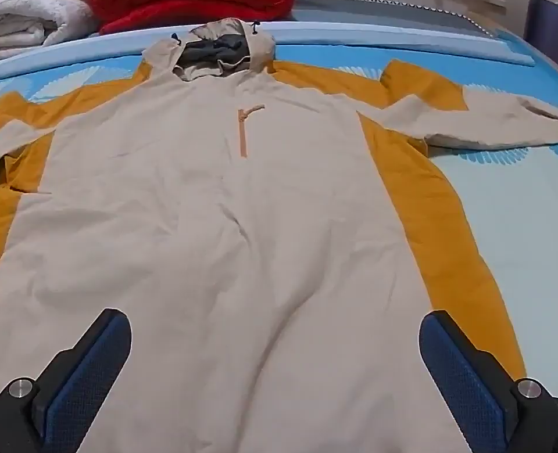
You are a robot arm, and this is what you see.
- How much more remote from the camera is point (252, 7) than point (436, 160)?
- 14.6 inches
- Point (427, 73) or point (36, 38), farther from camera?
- Point (36, 38)
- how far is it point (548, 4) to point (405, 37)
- 30.3 inches
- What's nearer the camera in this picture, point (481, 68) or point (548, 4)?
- Point (481, 68)
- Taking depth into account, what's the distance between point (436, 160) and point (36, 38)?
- 42.7 inches
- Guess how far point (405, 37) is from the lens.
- 32.2 inches
